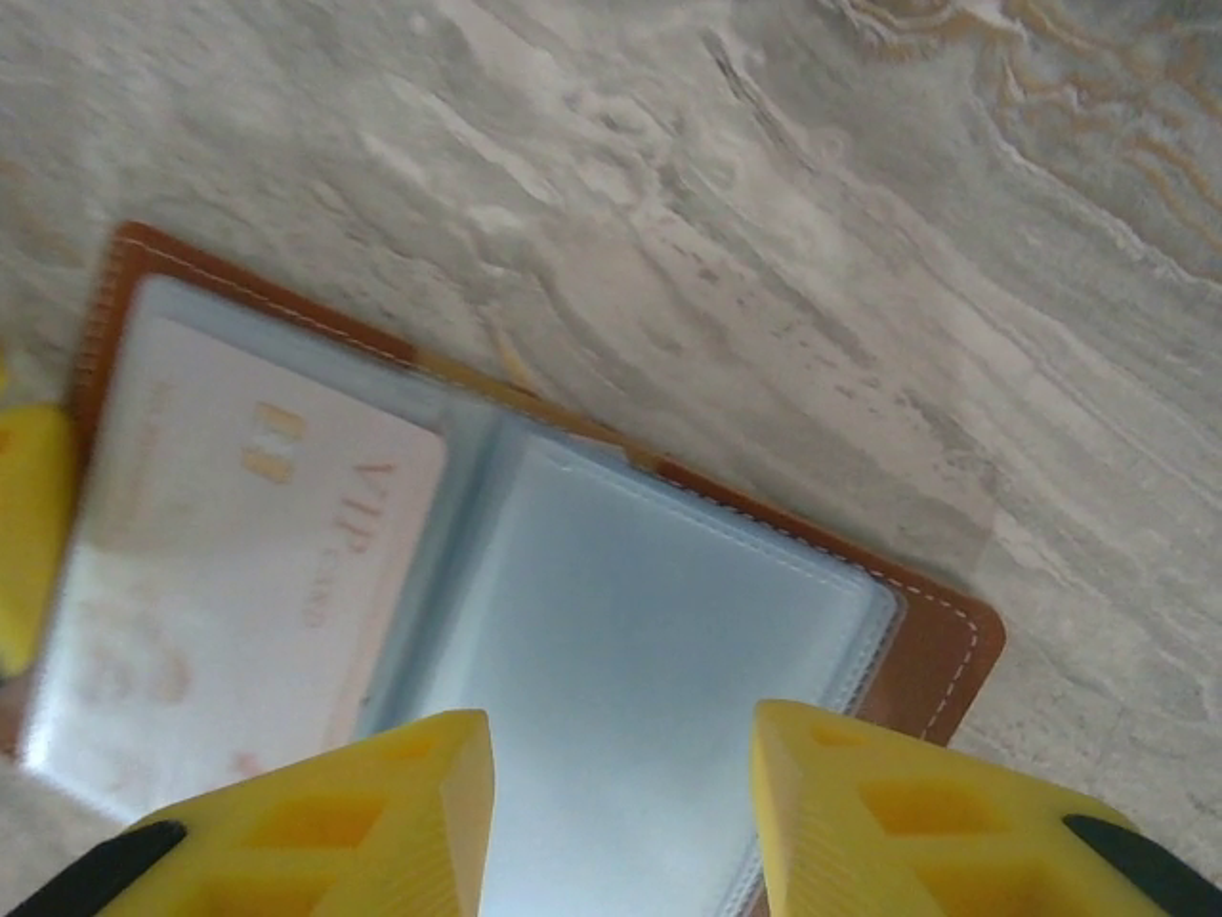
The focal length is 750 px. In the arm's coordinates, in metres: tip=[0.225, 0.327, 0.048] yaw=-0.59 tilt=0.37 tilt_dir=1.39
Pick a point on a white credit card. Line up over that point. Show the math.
White credit card: at (256, 505)
Going straight down, the gripper lands at: (644, 668)
Error right in the image: about -0.060 m
Error up in the image: about 0.026 m
Image right, in the arm's axes = (cos(yaw), sin(yaw)) = (cos(-0.59), sin(-0.59)) = (0.831, -0.556)
Image up, in the arm's axes = (-sin(yaw), cos(yaw)) = (0.556, 0.831)
Move = error right * image right + error up * image up = -0.060 * (0.831, -0.556) + 0.026 * (0.556, 0.831) = (-0.035, 0.055) m
Goal = tip + move = (0.225, 0.327) + (-0.035, 0.055) = (0.190, 0.382) m
Length of the move = sqrt((-0.035)^2 + 0.055^2) = 0.065 m
Lined up already (within 0.02 m)? 0.065 >= 0.02, so no
